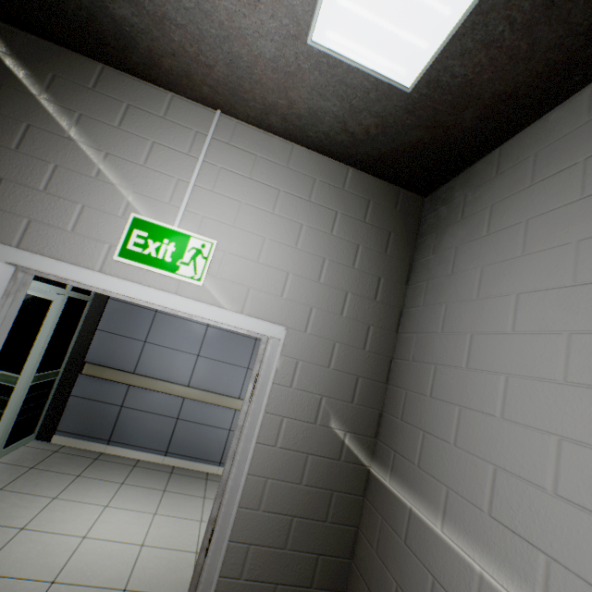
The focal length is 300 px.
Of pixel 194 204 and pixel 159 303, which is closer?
pixel 159 303

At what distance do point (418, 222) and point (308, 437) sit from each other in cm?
161

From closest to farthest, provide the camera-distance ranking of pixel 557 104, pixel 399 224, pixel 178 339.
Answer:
pixel 557 104, pixel 399 224, pixel 178 339

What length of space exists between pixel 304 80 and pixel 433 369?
5.28 ft

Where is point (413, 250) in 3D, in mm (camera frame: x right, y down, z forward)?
(821, -319, 2061)

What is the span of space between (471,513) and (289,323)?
1171 millimetres

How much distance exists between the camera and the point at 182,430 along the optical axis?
451 centimetres

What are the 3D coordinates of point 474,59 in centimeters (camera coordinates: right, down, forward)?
(72, -96, 120)

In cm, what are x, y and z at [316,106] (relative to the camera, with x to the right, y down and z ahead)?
(11, -104, 162)

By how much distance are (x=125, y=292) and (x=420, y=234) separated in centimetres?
188

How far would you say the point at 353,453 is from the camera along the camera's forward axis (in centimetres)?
178

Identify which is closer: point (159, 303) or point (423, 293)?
point (159, 303)

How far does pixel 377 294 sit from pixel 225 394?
360cm

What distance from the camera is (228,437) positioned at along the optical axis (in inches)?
183

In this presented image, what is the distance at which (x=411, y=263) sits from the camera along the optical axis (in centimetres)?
204

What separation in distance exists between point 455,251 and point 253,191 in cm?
124

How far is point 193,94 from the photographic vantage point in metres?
1.78

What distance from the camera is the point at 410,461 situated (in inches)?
58.7

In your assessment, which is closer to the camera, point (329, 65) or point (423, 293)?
point (329, 65)

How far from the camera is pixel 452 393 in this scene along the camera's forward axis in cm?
136

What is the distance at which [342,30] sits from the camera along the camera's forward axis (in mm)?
1178

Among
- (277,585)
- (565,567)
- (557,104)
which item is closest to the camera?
(565,567)

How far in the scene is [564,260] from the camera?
1.06m
